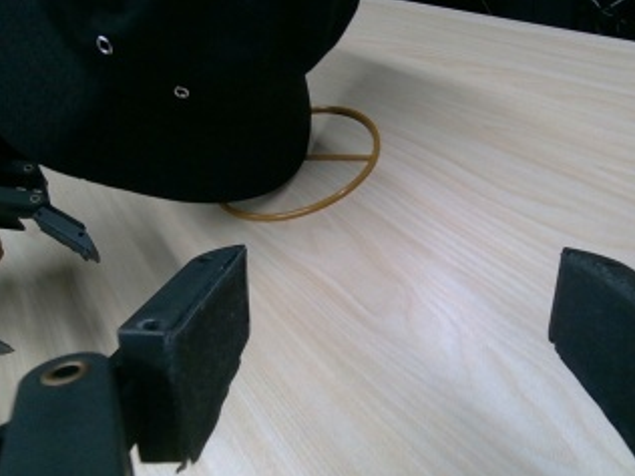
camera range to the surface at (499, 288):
0.25 m.
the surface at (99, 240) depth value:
0.41 m.
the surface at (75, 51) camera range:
0.25 m.
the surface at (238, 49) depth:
0.25 m.
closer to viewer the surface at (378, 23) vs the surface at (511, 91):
The surface at (511, 91).
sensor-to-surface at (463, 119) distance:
0.37 m.
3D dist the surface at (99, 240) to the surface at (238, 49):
0.25 m.
